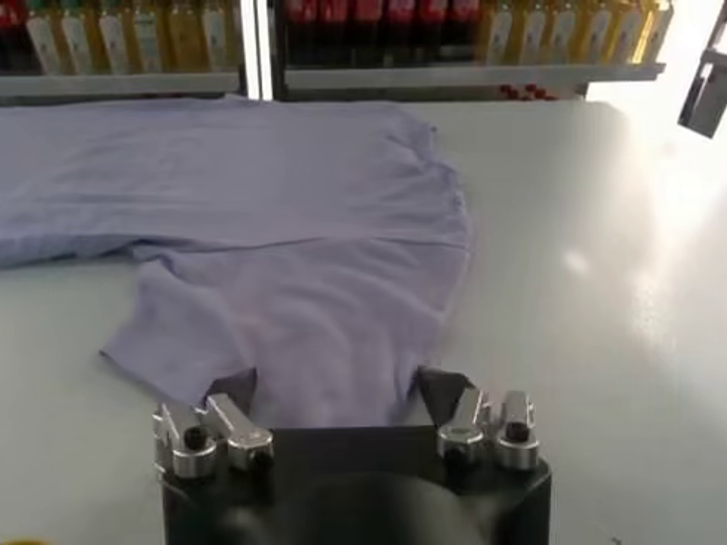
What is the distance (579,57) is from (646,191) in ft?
2.89

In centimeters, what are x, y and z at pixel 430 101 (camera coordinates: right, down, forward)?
(18.1, -47.3, 137.9)

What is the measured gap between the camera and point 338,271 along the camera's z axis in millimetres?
292

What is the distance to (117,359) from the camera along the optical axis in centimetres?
23.2

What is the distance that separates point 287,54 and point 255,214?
84.0cm

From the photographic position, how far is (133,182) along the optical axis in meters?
0.41

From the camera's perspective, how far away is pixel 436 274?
30.1cm

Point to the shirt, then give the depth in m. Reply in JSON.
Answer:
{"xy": [295, 237], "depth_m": 0.328}

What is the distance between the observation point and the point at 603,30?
113.3 cm

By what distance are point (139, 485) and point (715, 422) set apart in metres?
0.25

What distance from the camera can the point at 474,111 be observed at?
613mm

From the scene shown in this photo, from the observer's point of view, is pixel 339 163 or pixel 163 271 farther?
pixel 339 163

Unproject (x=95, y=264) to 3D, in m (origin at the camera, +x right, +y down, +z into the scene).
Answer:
(-0.173, -0.005, 0.304)

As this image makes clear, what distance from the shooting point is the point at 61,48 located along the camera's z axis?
1.01 metres

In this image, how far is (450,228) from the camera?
353 millimetres

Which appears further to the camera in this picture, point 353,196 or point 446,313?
point 353,196

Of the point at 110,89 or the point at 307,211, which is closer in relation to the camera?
the point at 307,211

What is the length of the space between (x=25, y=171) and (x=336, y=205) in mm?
291
